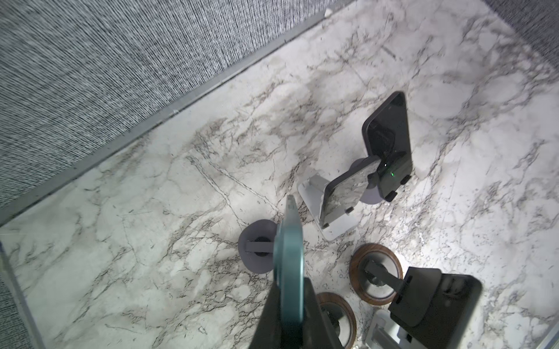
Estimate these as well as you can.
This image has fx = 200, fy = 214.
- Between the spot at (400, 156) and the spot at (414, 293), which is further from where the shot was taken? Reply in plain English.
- As for the spot at (414, 293) and the spot at (400, 156), the farther away is the spot at (400, 156).
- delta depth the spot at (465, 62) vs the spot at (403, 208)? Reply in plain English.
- The depth of the spot at (465, 62) exceeds that of the spot at (403, 208) by 0.070 metres.
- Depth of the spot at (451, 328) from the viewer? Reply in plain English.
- The distance between the camera and the spot at (451, 328) comes out to 0.160 metres.
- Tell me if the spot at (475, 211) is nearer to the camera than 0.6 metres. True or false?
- True.
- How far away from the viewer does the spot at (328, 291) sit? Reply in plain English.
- Along the camera's viewing axis, the spot at (328, 291) is 0.340 metres out.
